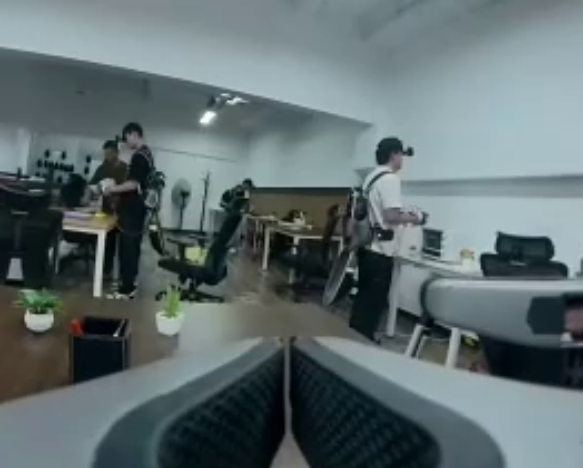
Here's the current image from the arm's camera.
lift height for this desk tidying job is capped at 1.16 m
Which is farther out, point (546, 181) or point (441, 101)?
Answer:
I'd go with point (441, 101).
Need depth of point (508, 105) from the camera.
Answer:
About 2.44m from the camera.
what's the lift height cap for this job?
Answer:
1.16 m
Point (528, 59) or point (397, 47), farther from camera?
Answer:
Looks like point (397, 47).
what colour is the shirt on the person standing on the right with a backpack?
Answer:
their shirt is white.
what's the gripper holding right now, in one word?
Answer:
nothing
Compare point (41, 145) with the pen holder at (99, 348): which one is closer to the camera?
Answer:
It's the pen holder at (99, 348).
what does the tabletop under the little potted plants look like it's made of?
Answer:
it looks like it's made of dark brown wood or a wood-look laminate.
